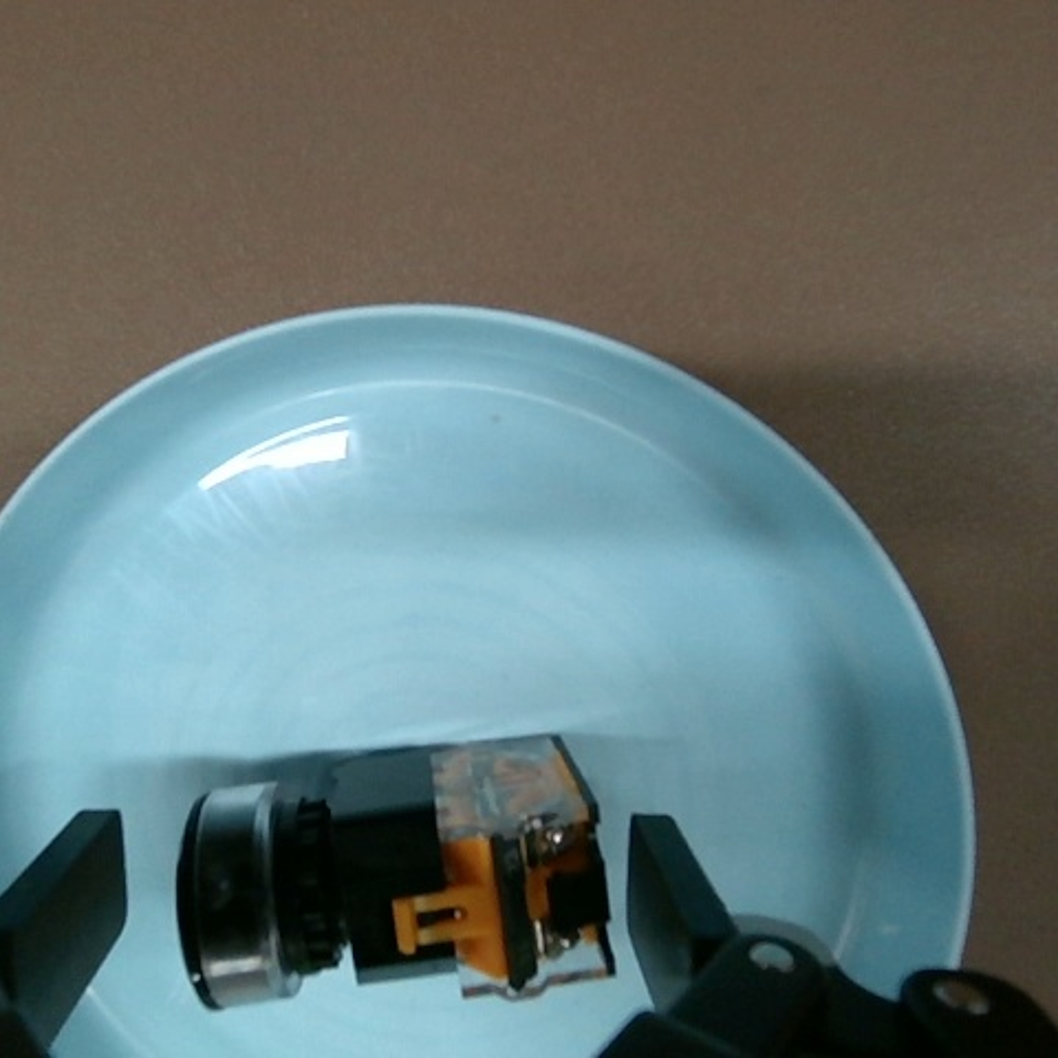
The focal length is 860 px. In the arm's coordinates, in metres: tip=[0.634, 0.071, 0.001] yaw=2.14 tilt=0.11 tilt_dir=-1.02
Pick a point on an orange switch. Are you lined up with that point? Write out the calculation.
Orange switch: at (400, 895)
Where the gripper would land: (376, 861)
Offset right in the picture ~ 0.010 m
Offset up in the picture ~ 0.009 m, ignoring height (the point only appears below the landing spot because of the viewpoint)
Picture right, in the arm's axes = (cos(yaw), sin(yaw)) = (cos(2.14), sin(2.14)) = (-0.539, 0.842)
Picture up, in the arm's axes = (-sin(yaw), cos(yaw)) = (-0.842, -0.539)
Move = offset right * picture right + offset up * picture up = 0.010 * (-0.539, 0.842) + 0.009 * (-0.842, -0.539) = (-0.013, 0.004) m
Target = tip + move = (0.634, 0.071) + (-0.013, 0.004) = (0.621, 0.075) m
Length of the move = sqrt((-0.013)**2 + 0.004**2) = 0.014 m
Lined up (within 0.02 m)? 0.014 < 0.02, so yes
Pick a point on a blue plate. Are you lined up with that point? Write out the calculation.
Blue plate: at (382, 530)
Where the gripper would land: (376, 861)
Offset right in the picture ~ 0.004 m
Offset up in the picture ~ 0.064 m
Picture right, in the arm's axes = (cos(yaw), sin(yaw)) = (cos(2.14), sin(2.14)) = (-0.539, 0.842)
Picture up, in the arm's axes = (-sin(yaw), cos(yaw)) = (-0.842, -0.539)
Move = offset right * picture right + offset up * picture up = 0.004 * (-0.539, 0.842) + 0.064 * (-0.842, -0.539) = (-0.056, -0.031) m
Target = tip + move = (0.634, 0.071) + (-0.056, -0.031) = (0.578, 0.040) m
Length of the move = sqrt((-0.056)**2 + (-0.031)**2) = 0.064 m
Lined up (within 0.02 m)? 0.064 >= 0.02, so no
